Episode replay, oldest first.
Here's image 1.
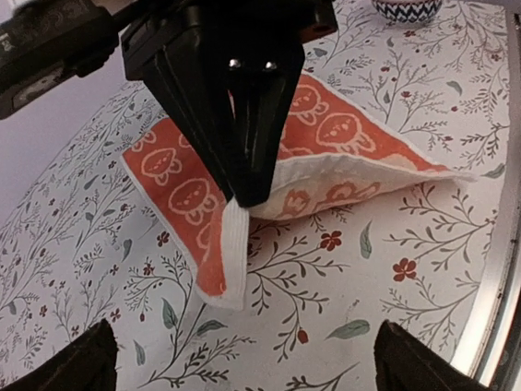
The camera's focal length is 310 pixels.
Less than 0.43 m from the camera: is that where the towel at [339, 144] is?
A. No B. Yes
B.
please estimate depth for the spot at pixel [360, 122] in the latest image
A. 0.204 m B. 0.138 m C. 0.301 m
C.
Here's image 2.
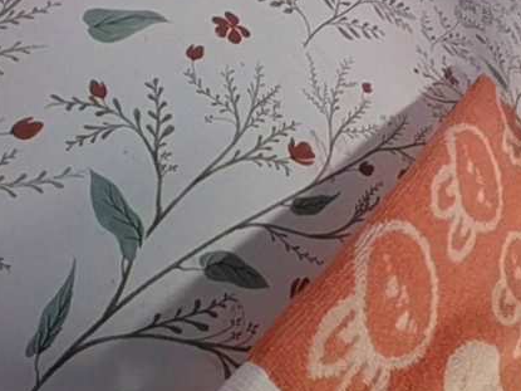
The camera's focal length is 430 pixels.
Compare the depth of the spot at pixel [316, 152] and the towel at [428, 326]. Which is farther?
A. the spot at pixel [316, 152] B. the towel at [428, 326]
A.
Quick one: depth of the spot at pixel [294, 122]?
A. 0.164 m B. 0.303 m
A.
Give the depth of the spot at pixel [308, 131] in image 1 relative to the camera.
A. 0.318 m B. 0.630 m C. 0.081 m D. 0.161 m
A.
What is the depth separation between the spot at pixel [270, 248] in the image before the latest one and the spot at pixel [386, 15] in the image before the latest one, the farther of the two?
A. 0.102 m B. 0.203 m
A.
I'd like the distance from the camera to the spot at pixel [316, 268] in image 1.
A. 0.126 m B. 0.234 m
B.
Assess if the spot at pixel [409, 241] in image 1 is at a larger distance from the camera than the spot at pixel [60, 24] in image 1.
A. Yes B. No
A.
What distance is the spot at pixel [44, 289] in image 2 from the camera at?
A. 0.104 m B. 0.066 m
A.
